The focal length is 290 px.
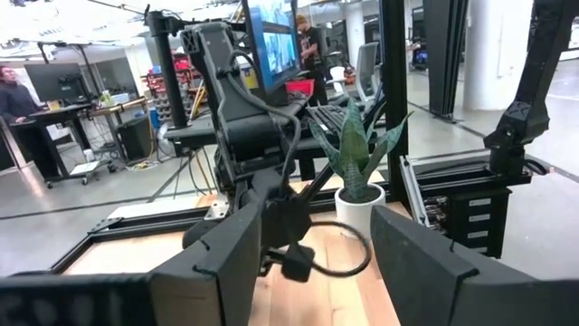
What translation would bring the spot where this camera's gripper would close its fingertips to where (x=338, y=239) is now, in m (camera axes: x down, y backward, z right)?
(0.122, -0.446, 0.079)

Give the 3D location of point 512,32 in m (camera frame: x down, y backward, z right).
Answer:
(-1.352, -2.951, 2.249)

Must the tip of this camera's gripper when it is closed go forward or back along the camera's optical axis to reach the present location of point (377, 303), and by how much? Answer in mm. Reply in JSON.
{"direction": "forward", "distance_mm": 306}

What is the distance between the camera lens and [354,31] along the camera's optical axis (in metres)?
4.053

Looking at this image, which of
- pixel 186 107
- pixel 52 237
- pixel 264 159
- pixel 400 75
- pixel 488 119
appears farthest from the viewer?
pixel 488 119

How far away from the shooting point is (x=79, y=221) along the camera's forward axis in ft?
8.105

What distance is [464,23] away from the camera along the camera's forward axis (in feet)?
9.891

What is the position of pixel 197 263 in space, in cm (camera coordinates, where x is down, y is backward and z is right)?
(2.1, -6.3, -2.0)

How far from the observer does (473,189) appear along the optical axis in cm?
62.8

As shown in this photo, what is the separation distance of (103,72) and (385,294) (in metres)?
4.931

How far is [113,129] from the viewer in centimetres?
361.3

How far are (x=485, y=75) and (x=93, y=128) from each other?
484.1cm

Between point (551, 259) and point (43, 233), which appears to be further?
point (43, 233)

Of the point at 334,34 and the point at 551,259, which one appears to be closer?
the point at 551,259

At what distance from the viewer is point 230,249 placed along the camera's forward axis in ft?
0.229

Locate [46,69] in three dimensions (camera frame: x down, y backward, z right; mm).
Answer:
(-1109, -3363, -2852)

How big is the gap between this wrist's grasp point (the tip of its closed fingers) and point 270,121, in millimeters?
288

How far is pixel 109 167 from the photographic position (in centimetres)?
357.8

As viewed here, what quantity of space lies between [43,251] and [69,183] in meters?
1.644

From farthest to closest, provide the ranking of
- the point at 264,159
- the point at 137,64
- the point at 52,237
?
1. the point at 137,64
2. the point at 52,237
3. the point at 264,159

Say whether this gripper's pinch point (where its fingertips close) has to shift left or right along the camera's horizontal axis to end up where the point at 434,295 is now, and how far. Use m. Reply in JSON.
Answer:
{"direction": "right", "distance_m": 0.023}

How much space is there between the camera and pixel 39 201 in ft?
9.831

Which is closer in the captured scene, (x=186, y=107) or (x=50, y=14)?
(x=186, y=107)

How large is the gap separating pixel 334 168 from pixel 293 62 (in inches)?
32.92

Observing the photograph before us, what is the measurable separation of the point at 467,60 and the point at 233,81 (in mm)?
3662

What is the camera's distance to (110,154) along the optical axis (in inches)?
149.77

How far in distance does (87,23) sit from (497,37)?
517.0 cm
